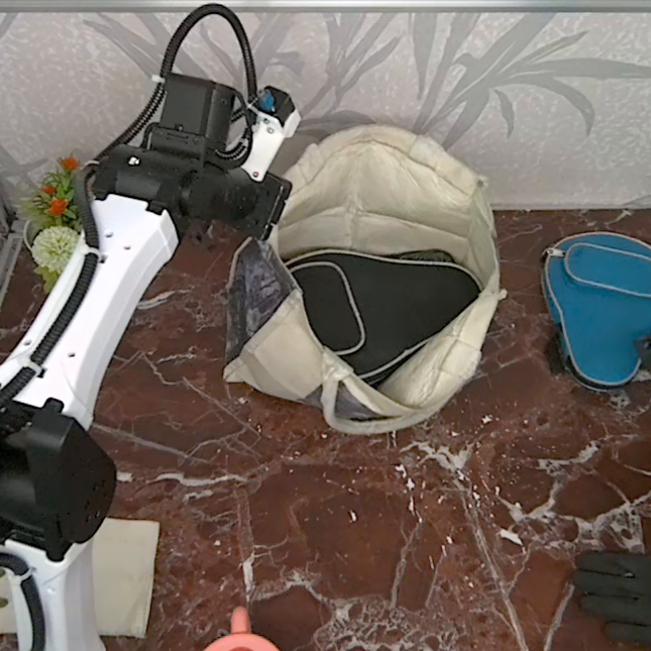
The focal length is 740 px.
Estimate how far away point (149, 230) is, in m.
0.573
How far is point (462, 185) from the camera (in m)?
0.874
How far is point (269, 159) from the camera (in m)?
0.757
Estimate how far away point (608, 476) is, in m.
0.940
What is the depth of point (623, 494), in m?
0.926
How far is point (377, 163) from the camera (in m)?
0.945
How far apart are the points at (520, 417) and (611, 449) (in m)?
0.120
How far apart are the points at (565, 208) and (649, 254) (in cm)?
17.5
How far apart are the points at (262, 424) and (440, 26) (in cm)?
59.4
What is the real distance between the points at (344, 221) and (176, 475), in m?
0.409
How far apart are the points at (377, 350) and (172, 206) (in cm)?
38.3
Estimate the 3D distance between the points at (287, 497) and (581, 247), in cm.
57.6
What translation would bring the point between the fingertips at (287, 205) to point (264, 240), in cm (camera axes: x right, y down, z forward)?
-1.7, 4.6, -10.1
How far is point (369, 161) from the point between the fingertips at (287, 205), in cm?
15.2
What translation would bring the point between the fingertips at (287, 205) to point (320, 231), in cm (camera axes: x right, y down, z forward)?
3.7, 1.9, 17.7
